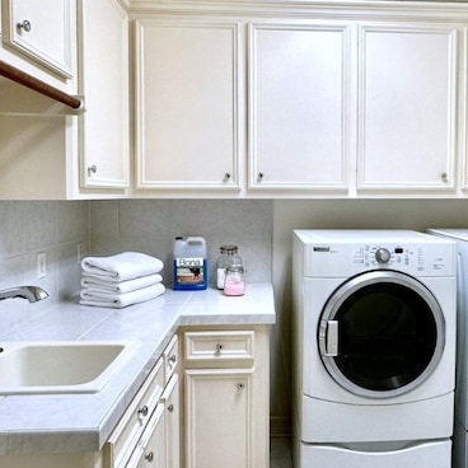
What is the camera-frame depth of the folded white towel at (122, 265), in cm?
220.7
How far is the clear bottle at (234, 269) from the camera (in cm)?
243.1
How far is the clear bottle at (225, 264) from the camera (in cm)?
263.9
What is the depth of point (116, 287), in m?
2.191
